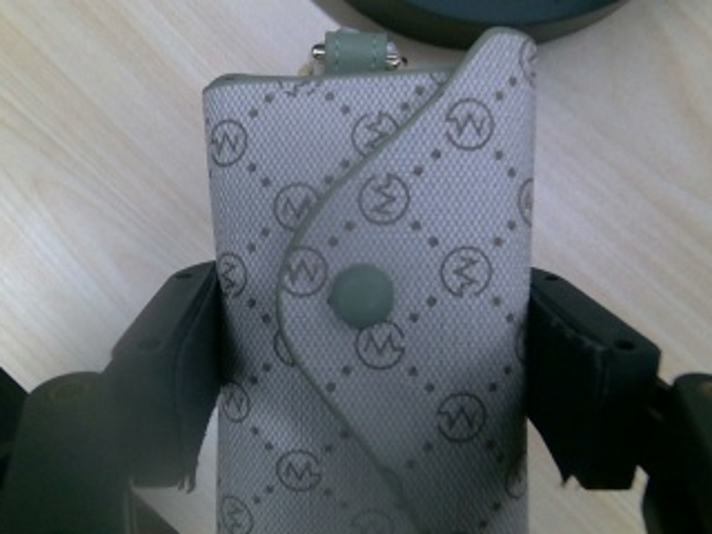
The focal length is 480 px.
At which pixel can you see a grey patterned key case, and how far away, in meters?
[377,301], 0.076 meters

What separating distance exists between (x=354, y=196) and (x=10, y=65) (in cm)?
17.0

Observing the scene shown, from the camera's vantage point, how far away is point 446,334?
7.8cm

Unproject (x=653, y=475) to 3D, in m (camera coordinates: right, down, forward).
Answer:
(0.040, 0.028, 0.068)

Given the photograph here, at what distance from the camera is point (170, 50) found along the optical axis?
0.17 meters

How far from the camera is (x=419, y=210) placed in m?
0.08

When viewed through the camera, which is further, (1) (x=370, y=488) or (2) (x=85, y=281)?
(2) (x=85, y=281)

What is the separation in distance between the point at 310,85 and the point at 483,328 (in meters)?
0.05

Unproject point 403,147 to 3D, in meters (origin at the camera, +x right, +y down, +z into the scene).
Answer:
(0.007, -0.018, 0.075)

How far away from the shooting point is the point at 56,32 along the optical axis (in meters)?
0.17

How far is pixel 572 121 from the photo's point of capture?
0.17 metres

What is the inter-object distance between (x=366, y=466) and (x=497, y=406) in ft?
0.08

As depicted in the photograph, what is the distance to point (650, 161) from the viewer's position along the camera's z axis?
171 millimetres

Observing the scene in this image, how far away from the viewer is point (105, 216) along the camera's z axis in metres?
0.18

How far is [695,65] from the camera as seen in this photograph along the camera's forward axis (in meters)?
0.17

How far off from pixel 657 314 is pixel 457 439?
134mm

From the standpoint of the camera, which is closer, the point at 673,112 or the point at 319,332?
the point at 319,332
